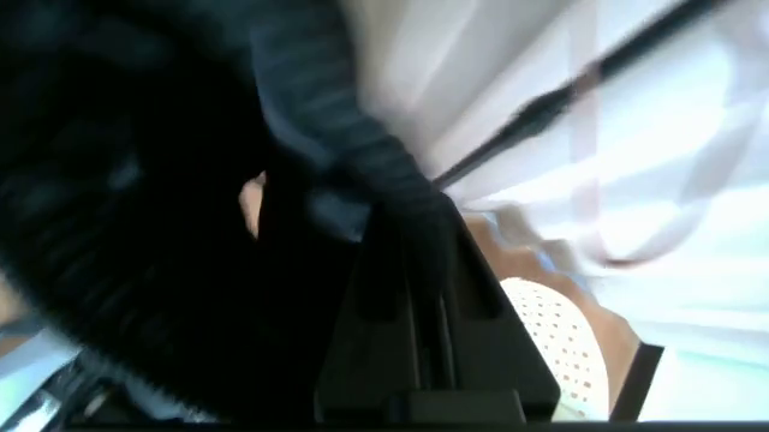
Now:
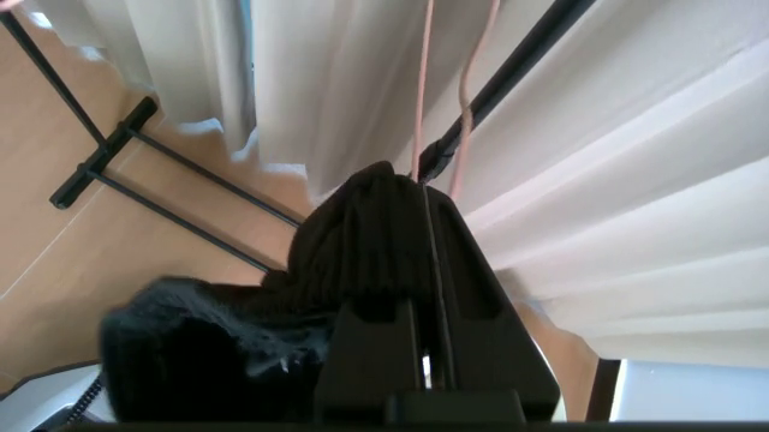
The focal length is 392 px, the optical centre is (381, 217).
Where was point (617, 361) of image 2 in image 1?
[660, 348]
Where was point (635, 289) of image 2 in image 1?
[702, 278]
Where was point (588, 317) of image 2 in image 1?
[637, 300]
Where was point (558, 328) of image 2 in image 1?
[601, 306]
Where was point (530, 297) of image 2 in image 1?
[576, 271]
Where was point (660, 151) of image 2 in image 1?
out of view
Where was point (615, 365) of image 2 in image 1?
[658, 351]
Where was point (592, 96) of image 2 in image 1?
[720, 54]
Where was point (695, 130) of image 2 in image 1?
out of view
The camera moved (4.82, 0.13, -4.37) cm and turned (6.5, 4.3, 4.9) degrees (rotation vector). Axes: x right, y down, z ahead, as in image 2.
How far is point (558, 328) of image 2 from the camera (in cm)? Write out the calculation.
Match in image 1: (601, 306)
Lens distortion: small
With the camera's turn undone = (601, 306) rotated by (-6.5, -4.3, -4.9) degrees = (578, 332)
Shift in x = 578 − 558 = 20 px
Pixels from centre = 578 − 381 = 197 px
Depth = (focal length × move right − pixels from centre × move ahead) / shift = (392 × 4.82 − 197 × (-4.37)) / 20 = (1889.44 − (-860.89)) / 20 = 2750.33 / 20 = 137.5 cm
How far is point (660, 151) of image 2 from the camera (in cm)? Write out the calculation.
Match in image 1: out of view, so can't triangulate
Depth by eye ≈ 56.6 cm
